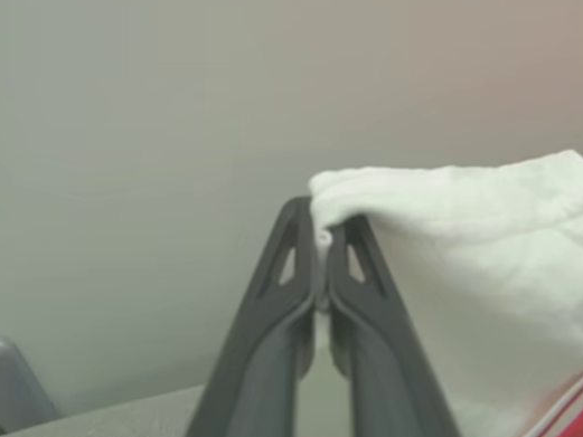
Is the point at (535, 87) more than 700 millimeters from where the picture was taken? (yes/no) No
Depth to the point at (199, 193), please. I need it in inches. 18.1 inches
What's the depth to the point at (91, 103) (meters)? 0.408 meters
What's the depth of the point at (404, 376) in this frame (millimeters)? 71 millimeters
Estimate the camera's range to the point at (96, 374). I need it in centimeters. 57.7 centimeters
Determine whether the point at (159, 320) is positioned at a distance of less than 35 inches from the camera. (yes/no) Yes
